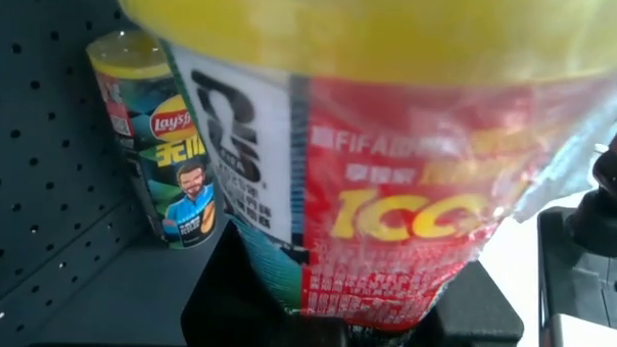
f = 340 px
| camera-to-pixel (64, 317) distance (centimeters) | 28.0 |
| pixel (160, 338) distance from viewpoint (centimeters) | 27.7 |
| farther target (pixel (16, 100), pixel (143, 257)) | pixel (143, 257) |
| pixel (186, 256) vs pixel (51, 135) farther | pixel (186, 256) |
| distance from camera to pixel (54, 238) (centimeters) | 26.1 |
